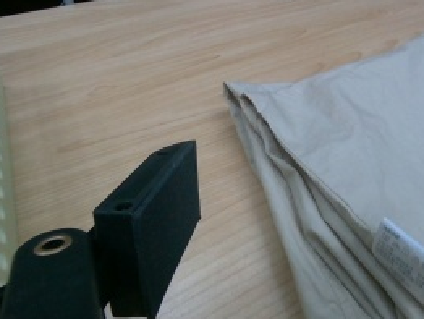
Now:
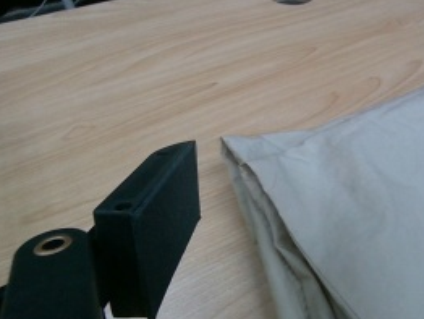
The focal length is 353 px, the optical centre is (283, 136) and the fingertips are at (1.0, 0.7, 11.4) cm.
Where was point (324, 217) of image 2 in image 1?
[306, 131]
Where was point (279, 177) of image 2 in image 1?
[270, 105]
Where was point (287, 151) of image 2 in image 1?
[278, 91]
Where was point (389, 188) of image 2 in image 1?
[358, 112]
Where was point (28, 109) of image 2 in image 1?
[58, 74]
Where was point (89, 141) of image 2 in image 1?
[112, 96]
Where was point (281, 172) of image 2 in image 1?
[272, 102]
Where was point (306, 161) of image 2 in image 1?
[293, 98]
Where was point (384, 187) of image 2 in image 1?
[354, 111]
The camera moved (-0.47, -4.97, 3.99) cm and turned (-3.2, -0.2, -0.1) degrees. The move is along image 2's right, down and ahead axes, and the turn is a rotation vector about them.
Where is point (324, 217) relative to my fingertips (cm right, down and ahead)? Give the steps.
Same point in image 1: (306, 131)
Lens distortion: small
Without the rotation = (306, 131) rotated by (3.2, 0.2, 0.1) degrees = (307, 111)
Shift in y = 111 - 217 = -106 px
Pixels from centre = 111 - 136 = -25 px
Depth = (focal length · move down - pixels from centre · move ahead) / shift = (353 · (-4.97) - (-25) · 3.99) / (-106) = (-1754.41 - (-99.75)) / (-106) = -1654.66 / (-106) = 15.6 cm
Right of the camera = (x - centre x) · depth / focal length = (324 - 283) · 15.6 / 353 = 1.8 cm
Down from the camera = (y - centre y) · depth / focal length = (217 - 136) · 15.6 / 353 = 3.6 cm
From the fingertips = (right, down, depth) - fingertips = (1.8, 3.6, 15.6) - (1.0, 0.7, 11.4) = (0.8, 2.9, 4.2) cm
Between the fingers? no
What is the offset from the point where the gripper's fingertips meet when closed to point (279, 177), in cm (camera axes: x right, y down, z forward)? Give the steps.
Same point in image 1: (270, 105)
Lens distortion: small
Without the rotation = (270, 105) rotated by (3.2, 0.2, 0.1) degrees = (271, 85)
Shift in y = 85 - 177 = -92 px
Pixels from centre = 85 - 136 = -51 px
Depth = (focal length · move down - pixels from centre · move ahead) / shift = (353 · (-4.97) - (-51) · 3.99) / (-92) = (-1754.41 - (-203.49)) / (-92) = -1550.92 / (-92) = 16.9 cm
Right of the camera = (x - centre x) · depth / focal length = (279 - 283) · 16.9 / 353 = -0.2 cm
Down from the camera = (y - centre y) · depth / focal length = (177 - 136) · 16.9 / 353 = 2.0 cm
From the fingertips = (right, down, depth) - fingertips = (-0.2, 2.0, 16.9) - (1.0, 0.7, 11.4) = (-1.2, 1.3, 5.5) cm
Between the fingers? no
